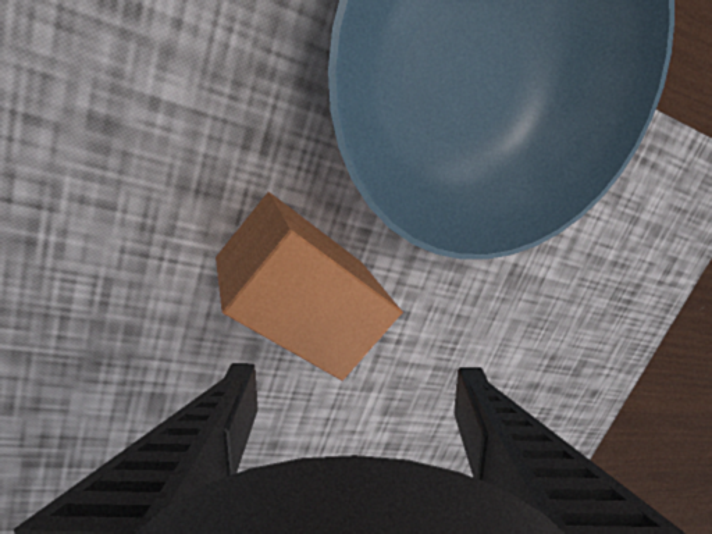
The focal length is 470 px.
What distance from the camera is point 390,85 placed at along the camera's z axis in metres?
0.240

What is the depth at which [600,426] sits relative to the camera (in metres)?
0.424

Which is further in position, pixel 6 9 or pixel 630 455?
pixel 630 455

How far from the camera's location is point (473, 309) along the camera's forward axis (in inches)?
12.72

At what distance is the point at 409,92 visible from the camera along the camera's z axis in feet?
0.806

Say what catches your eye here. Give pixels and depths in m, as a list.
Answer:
- bowl [492,111]: 0.265 m
- block [302,289]: 0.203 m

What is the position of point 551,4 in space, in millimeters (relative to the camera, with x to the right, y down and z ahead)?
(102, -137, 243)

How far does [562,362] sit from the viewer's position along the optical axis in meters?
0.373

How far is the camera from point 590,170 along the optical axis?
25.8cm

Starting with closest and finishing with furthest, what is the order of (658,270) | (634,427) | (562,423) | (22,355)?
(22,355), (658,270), (562,423), (634,427)

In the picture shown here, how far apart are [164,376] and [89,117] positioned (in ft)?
0.475

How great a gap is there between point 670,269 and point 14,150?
43.6cm

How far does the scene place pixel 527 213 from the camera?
262 millimetres

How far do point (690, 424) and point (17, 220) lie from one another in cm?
58.6

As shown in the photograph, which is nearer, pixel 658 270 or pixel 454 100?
pixel 454 100

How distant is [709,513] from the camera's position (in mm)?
566

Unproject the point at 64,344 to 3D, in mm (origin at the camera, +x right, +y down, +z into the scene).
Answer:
(-154, 41, 246)

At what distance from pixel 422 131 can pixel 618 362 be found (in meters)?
0.280
